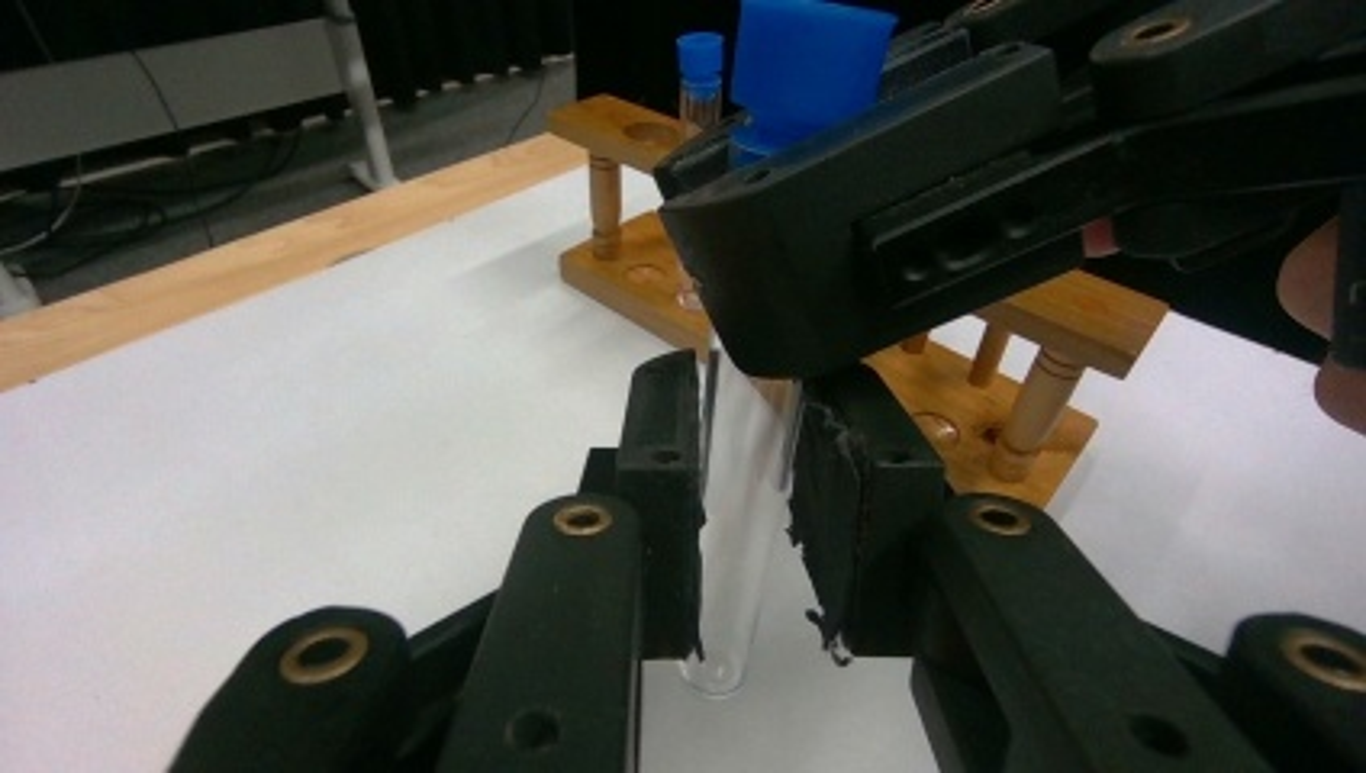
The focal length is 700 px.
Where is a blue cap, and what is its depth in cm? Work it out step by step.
Location: (810, 43)
Opposite edges: (737, 71), (878, 87)
Apparent size = sqrt((878 - 737)**2 + (87 - 71)**2) = 142 px
Actual size ~ 1.5 cm
Distance = focal length * actual size / apparent size = 700 * 1.5 / 142 = 7.4 cm
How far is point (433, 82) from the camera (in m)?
2.139
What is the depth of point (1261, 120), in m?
0.056
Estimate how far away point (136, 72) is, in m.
1.300
